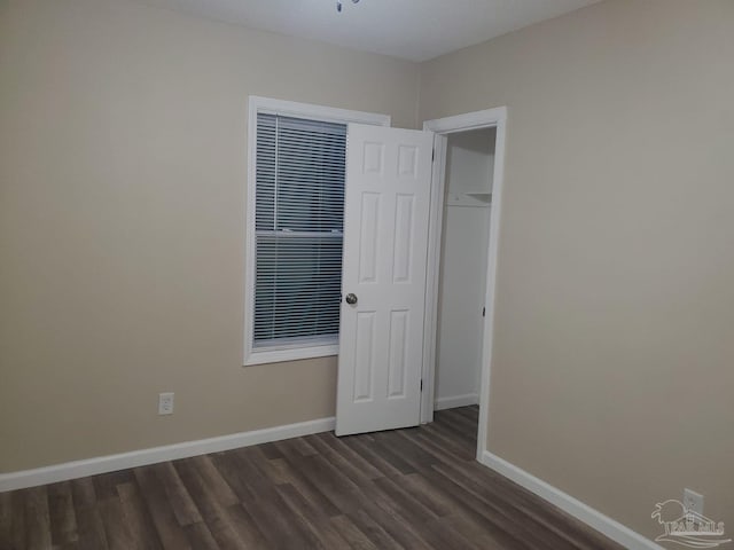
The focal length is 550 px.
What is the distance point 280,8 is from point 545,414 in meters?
2.64

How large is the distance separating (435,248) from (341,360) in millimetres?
1049

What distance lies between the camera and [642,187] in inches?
98.0

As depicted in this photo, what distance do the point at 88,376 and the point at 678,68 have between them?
3277mm

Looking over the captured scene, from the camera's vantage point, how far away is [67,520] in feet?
8.48

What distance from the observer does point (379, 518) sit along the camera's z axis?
275 centimetres

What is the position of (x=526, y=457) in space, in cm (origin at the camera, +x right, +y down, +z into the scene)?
(92, 105, 313)

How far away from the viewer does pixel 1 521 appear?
254cm

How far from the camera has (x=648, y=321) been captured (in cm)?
248

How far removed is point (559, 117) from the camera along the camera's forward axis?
9.51ft

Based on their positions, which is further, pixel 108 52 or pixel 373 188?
pixel 373 188

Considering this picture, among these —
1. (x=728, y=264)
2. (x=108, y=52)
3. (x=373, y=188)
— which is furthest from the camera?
(x=373, y=188)

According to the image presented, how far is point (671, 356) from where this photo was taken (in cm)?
238

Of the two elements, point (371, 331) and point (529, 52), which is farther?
point (371, 331)

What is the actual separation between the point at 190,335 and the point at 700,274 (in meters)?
2.68

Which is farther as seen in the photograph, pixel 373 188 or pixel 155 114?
pixel 373 188

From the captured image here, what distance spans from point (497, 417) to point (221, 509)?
1662 millimetres

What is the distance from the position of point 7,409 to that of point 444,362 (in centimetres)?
289

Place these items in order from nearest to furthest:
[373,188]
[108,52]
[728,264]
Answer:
1. [728,264]
2. [108,52]
3. [373,188]

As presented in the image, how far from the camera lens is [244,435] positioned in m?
3.51

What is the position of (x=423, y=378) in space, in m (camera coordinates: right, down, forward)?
(0.41, 0.76, 3.98)

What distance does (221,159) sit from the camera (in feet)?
10.8

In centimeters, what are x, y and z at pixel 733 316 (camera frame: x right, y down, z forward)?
(145, 17, 217)
